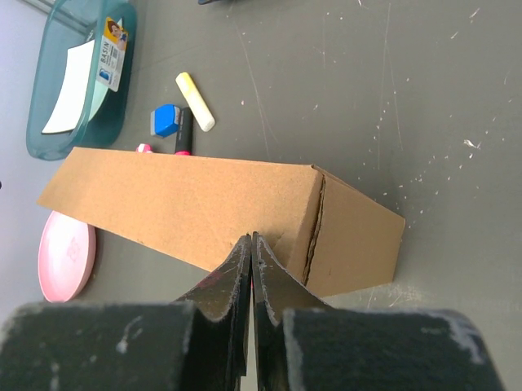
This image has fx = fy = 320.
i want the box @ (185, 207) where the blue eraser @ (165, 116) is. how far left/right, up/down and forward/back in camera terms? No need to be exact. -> 104mm left, 133mm up and 311mm forward
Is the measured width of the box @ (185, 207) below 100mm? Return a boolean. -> true
